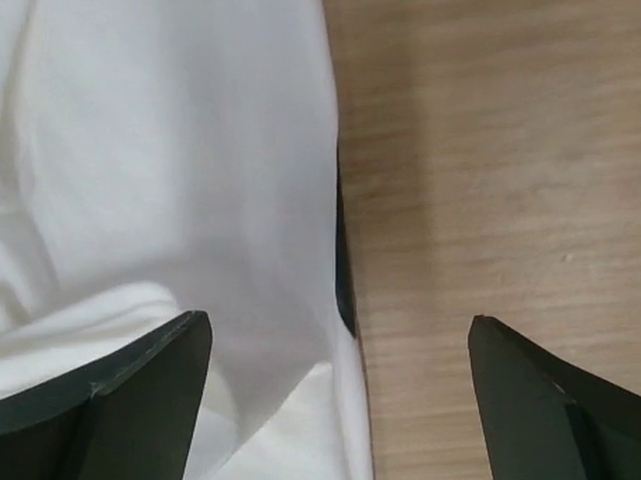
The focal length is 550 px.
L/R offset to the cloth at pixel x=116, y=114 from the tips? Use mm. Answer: It comes to 76mm to the left.
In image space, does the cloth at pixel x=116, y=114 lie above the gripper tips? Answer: Yes.
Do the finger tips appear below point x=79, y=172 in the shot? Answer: Yes.
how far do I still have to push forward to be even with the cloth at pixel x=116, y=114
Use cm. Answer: About 7.5cm.
